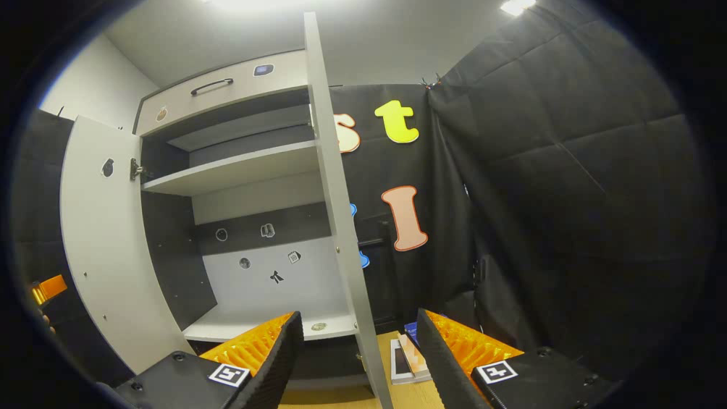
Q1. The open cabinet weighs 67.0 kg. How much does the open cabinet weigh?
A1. 67.0 kg

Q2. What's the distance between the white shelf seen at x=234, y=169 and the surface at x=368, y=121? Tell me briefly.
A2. 78.2cm

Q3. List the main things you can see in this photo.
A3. open cabinet, shelves, black curtains, colourful letters, orange gripper fingers

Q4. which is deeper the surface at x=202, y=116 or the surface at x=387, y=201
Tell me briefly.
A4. The surface at x=387, y=201 is deeper.

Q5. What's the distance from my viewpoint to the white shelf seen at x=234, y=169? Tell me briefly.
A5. Estimated at 44.3cm.

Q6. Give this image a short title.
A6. Gripper facing an open cabinet

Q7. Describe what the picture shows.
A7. A gripper with orange fingers faces an open, mostly empty cabinet with stickers on it, beside black sheets decorated with large colourful letters.

